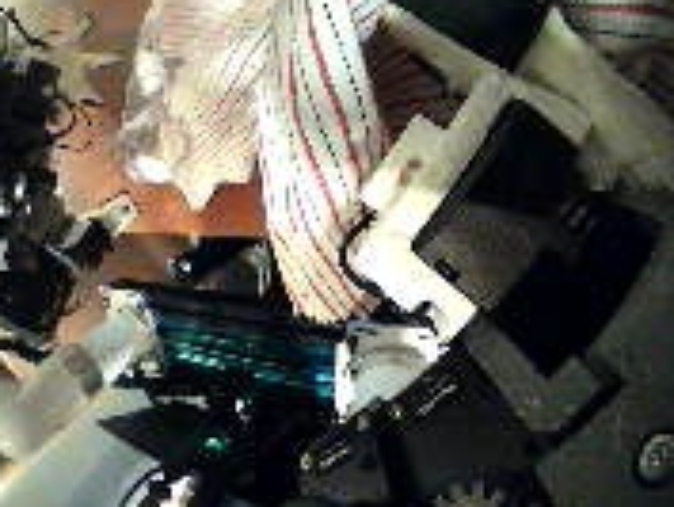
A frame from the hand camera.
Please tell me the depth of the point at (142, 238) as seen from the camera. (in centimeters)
126.8 cm.
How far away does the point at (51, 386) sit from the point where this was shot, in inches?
10.2 in.
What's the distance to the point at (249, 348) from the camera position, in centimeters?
40.9 cm.
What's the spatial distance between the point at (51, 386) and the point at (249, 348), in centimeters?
31.4 cm.
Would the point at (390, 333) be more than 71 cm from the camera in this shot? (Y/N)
N.
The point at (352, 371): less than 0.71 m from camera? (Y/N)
Y.
